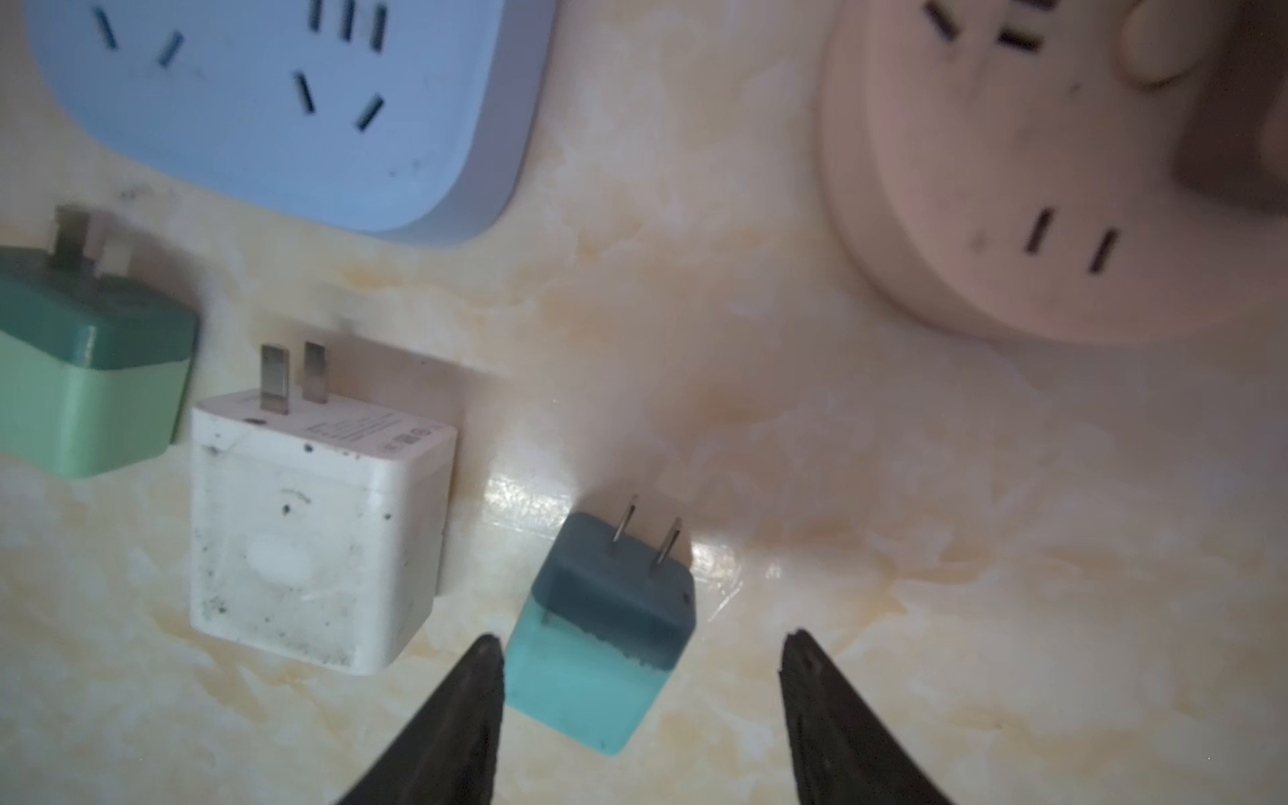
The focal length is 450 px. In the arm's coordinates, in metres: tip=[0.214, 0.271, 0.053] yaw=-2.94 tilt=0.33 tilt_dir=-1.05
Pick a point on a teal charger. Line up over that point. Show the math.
Teal charger: pixel (599, 648)
Going straight down, the gripper lands at: (642, 616)
Error right in the picture: about -0.011 m
Error up in the picture: about -0.008 m
Picture right, in the arm's axes = (cos(yaw), sin(yaw)) = (cos(-2.94), sin(-2.94)) = (-0.980, -0.200)
Picture up, in the arm's axes = (-sin(yaw), cos(yaw)) = (0.200, -0.980)
Move = error right * picture right + error up * picture up = -0.011 * (-0.980, -0.200) + (-0.008) * (0.200, -0.980) = (0.009, 0.010) m
Target = tip + move = (0.214, 0.271) + (0.009, 0.010) = (0.223, 0.281) m
Length of the move = sqrt(0.009^2 + 0.010^2) = 0.013 m
Lined up to begin with (within 0.02 m)? 0.013 < 0.02, so yes
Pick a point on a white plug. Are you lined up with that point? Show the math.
White plug: pixel (314, 537)
Going straight down, the gripper lands at: (642, 616)
Error right in the picture: about -0.077 m
Error up in the picture: about 0.020 m
Picture right, in the arm's axes = (cos(yaw), sin(yaw)) = (cos(-2.94), sin(-2.94)) = (-0.980, -0.200)
Picture up, in the arm's axes = (-sin(yaw), cos(yaw)) = (0.200, -0.980)
Move = error right * picture right + error up * picture up = -0.077 * (-0.980, -0.200) + 0.020 * (0.200, -0.980) = (0.079, -0.004) m
Target = tip + move = (0.214, 0.271) + (0.079, -0.004) = (0.293, 0.267) m
Length of the move = sqrt(0.079^2 + (-0.004)^2) = 0.079 m
Lined up (within 0.02 m)? 0.079 >= 0.02, so no
